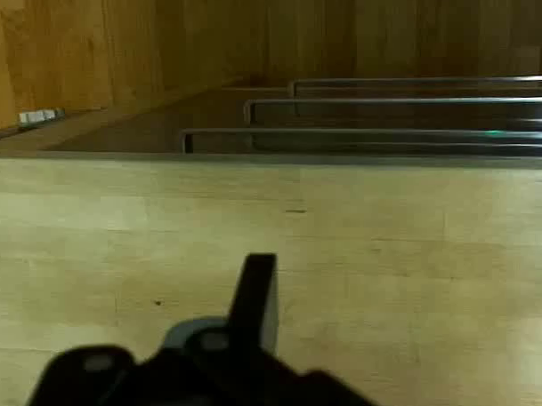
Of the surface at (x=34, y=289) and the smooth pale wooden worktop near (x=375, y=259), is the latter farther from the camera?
No
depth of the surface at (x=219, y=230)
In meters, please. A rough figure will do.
0.41 m
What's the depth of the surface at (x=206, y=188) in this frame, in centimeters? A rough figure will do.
41 cm
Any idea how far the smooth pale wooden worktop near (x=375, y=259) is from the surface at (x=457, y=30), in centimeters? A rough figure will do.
91 cm
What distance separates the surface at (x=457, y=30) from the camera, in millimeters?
1186 mm
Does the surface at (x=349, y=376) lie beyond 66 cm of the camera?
No
